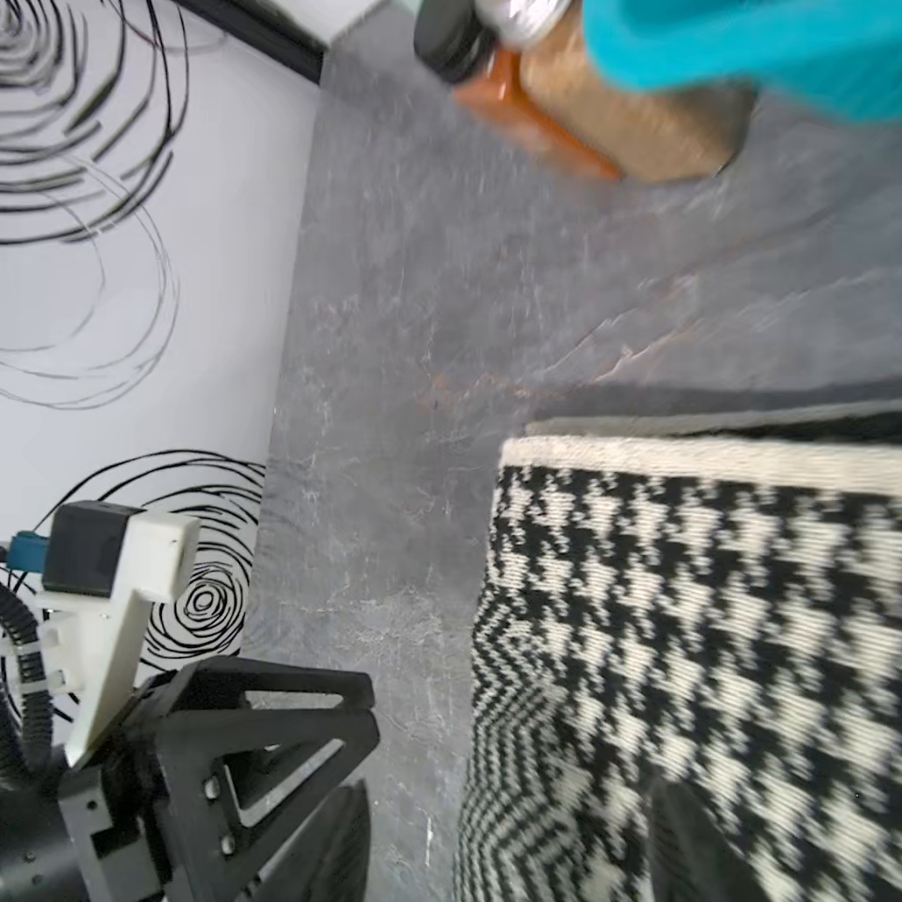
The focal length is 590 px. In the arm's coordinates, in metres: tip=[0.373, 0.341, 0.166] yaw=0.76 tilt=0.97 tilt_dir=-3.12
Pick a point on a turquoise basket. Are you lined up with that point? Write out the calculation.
Turquoise basket: at (885, 35)
Where the gripper would land if lowered straight down: (822, 691)
Error right in the picture ≈ 0.045 m
Error up in the picture ≈ 0.135 m
Picture right, in the arm's axes = (cos(yaw), sin(yaw)) = (cos(0.76), sin(0.76)) = (0.725, 0.689)
Picture up, in the arm's axes = (-sin(yaw), cos(yaw)) = (-0.689, 0.725)
Move = error right × picture right + error up × picture up = 0.045 × (0.725, 0.689) + 0.135 × (-0.689, 0.725) = (-0.060, 0.129) m
Target = tip + move = (0.373, 0.341) + (-0.060, 0.129) = (0.313, 0.470) m
Length of the move = √((-0.060)² + 0.129²) = 0.142 m
Lined up (within 0.02 m)? 0.142 ≥ 0.02, so no
